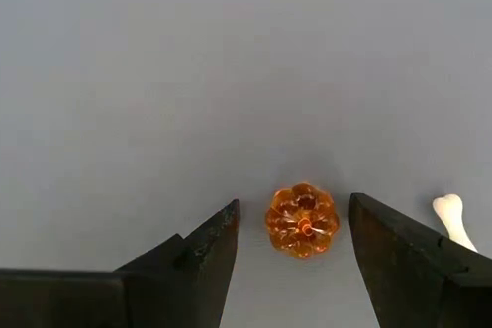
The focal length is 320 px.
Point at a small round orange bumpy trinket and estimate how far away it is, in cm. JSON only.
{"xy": [301, 218], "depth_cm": 10.5}
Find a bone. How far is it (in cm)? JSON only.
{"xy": [446, 204], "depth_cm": 10.5}
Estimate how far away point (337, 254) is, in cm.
10.9
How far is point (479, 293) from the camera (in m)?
0.05
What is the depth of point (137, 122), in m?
0.10
